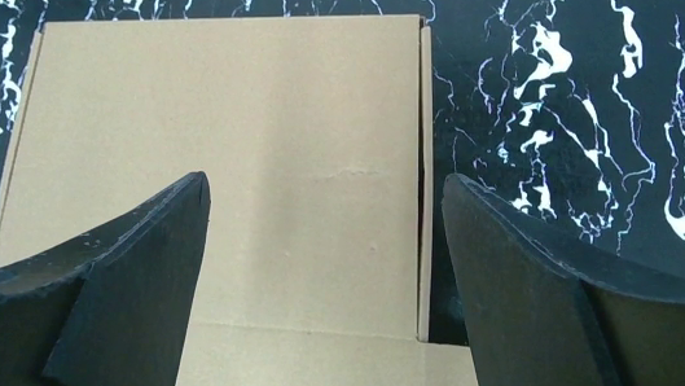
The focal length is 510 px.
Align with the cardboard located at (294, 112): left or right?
Hmm, left.

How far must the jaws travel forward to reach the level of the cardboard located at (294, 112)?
About 0.114m.

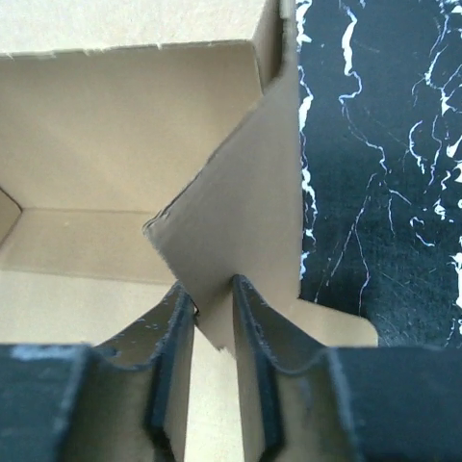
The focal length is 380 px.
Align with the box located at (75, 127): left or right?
Hmm, left.

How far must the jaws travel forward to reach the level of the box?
About 0.110m.

